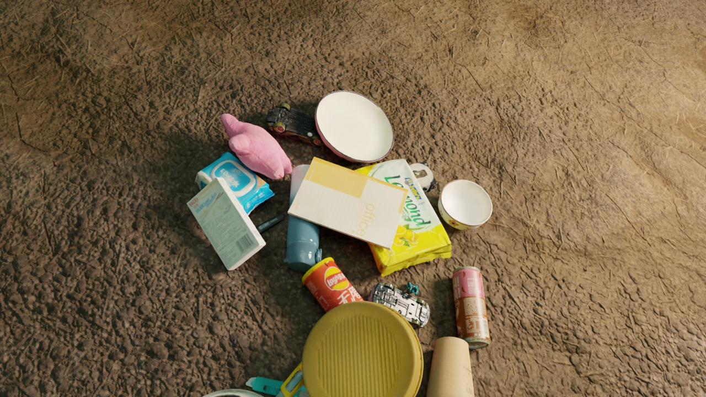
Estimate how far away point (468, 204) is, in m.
1.04
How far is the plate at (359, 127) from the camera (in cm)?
113.7
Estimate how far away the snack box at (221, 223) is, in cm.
94.4
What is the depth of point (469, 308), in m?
0.93
